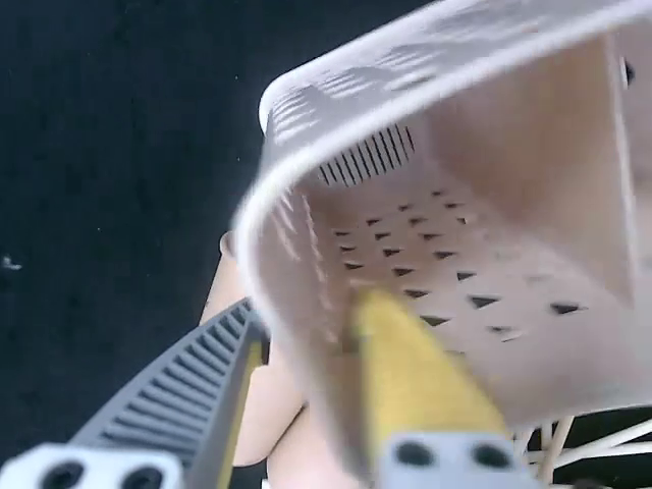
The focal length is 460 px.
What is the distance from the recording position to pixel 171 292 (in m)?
0.244

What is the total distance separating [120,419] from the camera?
0.084 m

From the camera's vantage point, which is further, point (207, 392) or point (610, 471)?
point (610, 471)

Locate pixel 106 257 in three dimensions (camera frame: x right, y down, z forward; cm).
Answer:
(-10.8, 1.0, 24.1)

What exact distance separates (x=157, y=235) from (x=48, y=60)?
0.100 metres

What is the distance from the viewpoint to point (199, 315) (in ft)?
0.805

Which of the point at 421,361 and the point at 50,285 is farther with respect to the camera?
the point at 50,285

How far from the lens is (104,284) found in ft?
0.799

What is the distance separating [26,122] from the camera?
233mm

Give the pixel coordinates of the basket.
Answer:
(489, 234)

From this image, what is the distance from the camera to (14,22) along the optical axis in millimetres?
226

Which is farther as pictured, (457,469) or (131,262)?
(131,262)

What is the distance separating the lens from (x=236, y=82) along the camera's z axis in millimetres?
229

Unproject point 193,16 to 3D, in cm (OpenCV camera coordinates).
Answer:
(-5.8, -10.7, 22.5)

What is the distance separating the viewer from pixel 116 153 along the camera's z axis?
234 mm

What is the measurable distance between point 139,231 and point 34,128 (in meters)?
0.072

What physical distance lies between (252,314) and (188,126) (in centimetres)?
14.3
